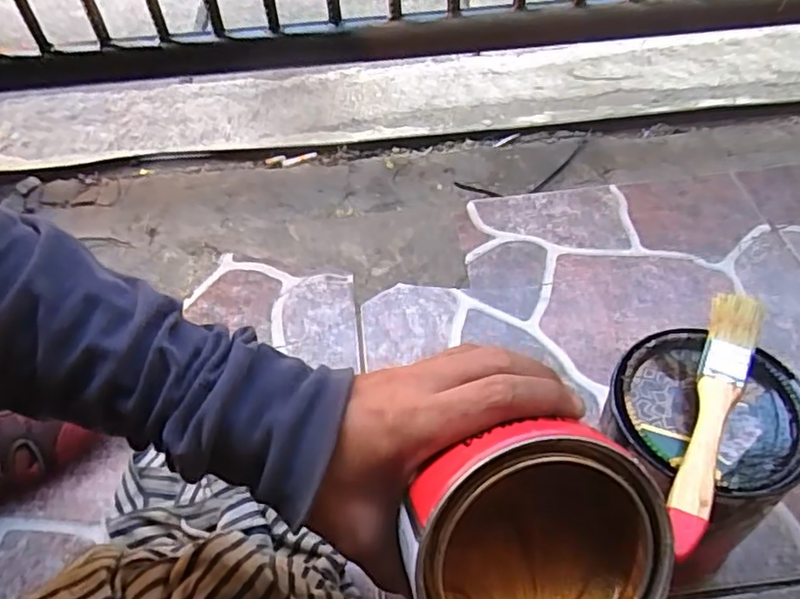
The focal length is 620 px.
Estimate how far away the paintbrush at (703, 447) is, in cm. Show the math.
Opposite edges: (741, 294), (680, 562)
Actual span parallel to the image plane ~ 14.0 cm
Span in pixels = sqrt((741 - 680)**2 + (562 - 294)**2) = 275 px
Depth = focal length * actual span / span in pixels = 620 * 14.0 / 275 = 31.6 cm
